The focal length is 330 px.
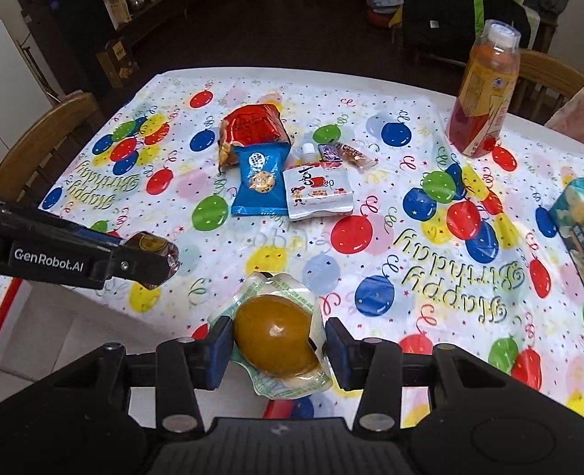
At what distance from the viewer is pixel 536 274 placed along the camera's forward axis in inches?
12.07

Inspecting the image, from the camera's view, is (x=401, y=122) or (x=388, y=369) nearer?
(x=388, y=369)

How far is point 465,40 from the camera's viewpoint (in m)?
1.359

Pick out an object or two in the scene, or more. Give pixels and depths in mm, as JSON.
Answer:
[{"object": "juice bottle", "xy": [484, 93], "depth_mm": 321}, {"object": "wooden chair", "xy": [49, 142], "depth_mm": 578}]

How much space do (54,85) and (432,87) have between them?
8.289 ft

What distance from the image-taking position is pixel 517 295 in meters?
0.294

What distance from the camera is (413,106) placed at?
45.5 centimetres

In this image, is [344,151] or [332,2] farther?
[332,2]

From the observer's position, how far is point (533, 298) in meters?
0.290

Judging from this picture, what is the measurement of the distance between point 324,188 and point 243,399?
0.228m

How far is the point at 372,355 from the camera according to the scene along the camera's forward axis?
9.5 centimetres

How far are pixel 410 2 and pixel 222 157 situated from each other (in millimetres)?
1615

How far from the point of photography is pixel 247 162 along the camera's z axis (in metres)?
0.382

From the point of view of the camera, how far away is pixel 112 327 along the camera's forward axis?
29.9 centimetres

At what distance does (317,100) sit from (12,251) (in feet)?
1.544

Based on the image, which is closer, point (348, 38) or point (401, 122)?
point (401, 122)

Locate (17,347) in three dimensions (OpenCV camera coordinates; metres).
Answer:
(-0.281, 0.112, 0.245)

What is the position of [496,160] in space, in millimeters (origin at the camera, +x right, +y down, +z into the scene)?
(286, -108, 398)
